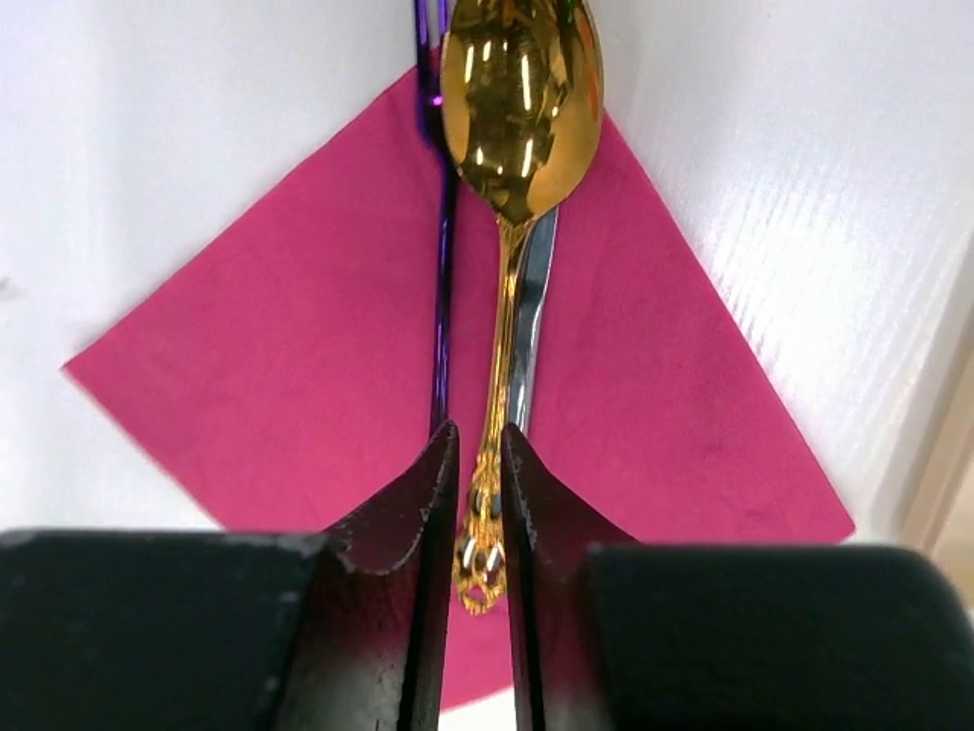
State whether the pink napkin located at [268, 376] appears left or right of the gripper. left
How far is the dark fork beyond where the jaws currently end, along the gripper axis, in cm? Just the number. 8.5
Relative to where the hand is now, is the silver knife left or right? right
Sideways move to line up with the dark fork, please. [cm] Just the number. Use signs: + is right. -1.4
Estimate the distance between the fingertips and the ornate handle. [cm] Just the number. 8.8
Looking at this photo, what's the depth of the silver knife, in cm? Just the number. 17.3
